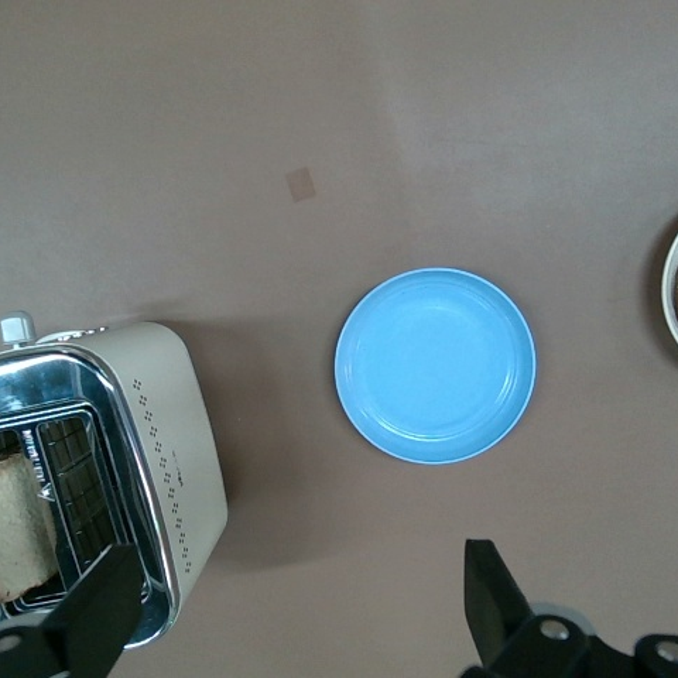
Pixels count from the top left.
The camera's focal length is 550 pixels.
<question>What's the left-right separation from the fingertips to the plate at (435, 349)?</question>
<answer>10.5 centimetres right</answer>
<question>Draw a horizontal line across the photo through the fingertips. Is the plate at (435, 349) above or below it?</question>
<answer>above</answer>
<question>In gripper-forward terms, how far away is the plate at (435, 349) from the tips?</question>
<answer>39.3 centimetres</answer>
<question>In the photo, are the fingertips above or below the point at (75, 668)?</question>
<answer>above</answer>
